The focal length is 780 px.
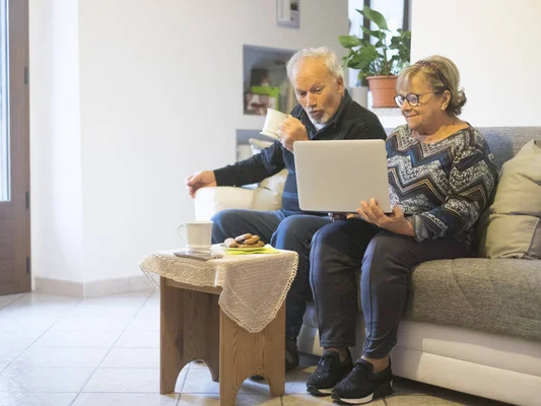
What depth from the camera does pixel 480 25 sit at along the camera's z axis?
346 cm

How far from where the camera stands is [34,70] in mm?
4268

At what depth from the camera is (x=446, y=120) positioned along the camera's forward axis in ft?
8.36

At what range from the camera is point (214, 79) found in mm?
4638

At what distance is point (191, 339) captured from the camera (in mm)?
2523

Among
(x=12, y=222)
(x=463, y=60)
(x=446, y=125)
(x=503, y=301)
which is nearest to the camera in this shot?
(x=503, y=301)

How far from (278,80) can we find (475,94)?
197 centimetres

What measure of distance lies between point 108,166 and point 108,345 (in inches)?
53.8

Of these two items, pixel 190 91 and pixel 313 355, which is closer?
pixel 313 355

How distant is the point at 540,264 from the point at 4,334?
220 cm

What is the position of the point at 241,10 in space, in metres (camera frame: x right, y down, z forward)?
(-0.18, -1.16, 4.72)

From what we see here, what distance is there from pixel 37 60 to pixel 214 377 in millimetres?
2408

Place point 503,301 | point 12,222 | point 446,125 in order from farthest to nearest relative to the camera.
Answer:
point 12,222 → point 446,125 → point 503,301

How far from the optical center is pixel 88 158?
4.16 meters

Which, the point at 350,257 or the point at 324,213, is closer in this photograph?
the point at 350,257

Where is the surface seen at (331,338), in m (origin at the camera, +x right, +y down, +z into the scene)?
(0.19, 0.43, 2.49)

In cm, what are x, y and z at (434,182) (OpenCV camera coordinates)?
(52, -7, 247)

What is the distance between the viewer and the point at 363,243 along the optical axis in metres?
2.58

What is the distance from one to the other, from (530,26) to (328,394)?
6.03 feet

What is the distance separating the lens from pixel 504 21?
133 inches

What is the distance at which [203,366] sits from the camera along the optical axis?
281cm

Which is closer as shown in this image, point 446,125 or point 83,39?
point 446,125

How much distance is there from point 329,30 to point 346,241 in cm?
293
